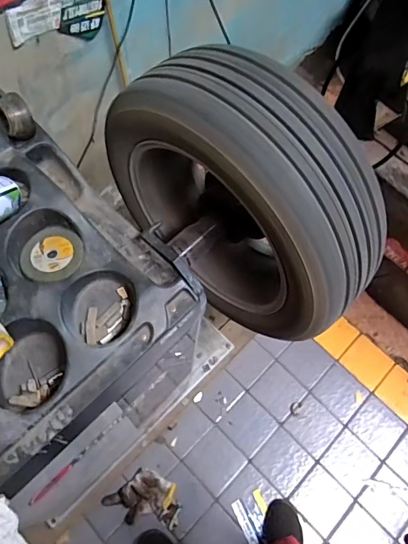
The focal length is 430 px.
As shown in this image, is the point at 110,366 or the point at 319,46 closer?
the point at 110,366

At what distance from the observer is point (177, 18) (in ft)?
4.044

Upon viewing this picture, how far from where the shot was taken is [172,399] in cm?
134.9

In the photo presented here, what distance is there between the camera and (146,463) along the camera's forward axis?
1.390 meters

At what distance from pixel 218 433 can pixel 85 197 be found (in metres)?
0.968

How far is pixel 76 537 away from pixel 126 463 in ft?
0.861

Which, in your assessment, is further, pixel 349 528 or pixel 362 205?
pixel 349 528

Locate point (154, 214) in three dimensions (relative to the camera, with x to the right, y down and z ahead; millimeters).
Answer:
(-120, -140, 1056)

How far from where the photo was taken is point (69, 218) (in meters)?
0.676

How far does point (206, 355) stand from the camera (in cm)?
140.5

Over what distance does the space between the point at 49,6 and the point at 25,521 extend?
4.299 feet

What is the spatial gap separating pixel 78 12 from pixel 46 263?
724 mm

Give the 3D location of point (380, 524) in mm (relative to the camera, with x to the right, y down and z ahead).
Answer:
(548, 780, 1344)

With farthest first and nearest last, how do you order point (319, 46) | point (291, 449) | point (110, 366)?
point (319, 46) > point (291, 449) > point (110, 366)

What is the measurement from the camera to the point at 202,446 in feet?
4.611

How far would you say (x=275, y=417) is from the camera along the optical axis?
1466 millimetres

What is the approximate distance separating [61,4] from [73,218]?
0.641 metres

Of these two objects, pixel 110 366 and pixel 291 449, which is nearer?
pixel 110 366

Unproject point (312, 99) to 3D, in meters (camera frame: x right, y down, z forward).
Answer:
(0.168, -0.267, 0.673)

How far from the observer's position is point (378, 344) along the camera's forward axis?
1.610 metres

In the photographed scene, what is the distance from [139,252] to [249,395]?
911 mm

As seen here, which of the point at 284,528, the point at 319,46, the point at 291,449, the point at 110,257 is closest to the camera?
the point at 110,257

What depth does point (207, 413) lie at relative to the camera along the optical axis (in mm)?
1442
